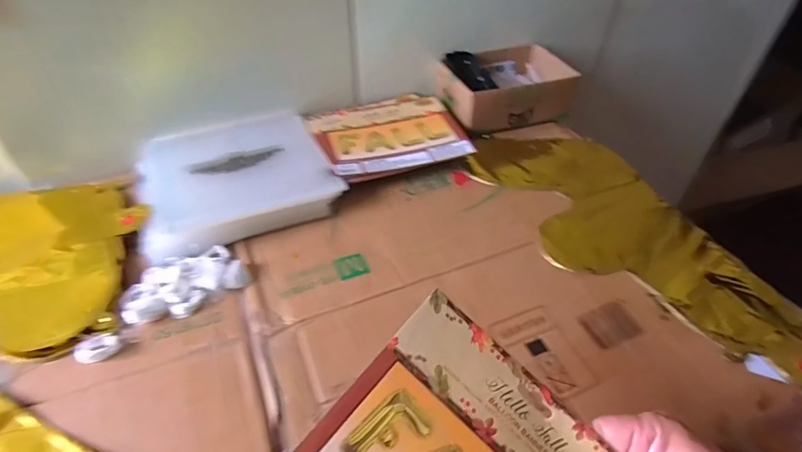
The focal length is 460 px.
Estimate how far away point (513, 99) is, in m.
0.685
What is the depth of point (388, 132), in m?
0.641
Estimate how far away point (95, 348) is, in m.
0.412
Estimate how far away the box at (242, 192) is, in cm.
59.6
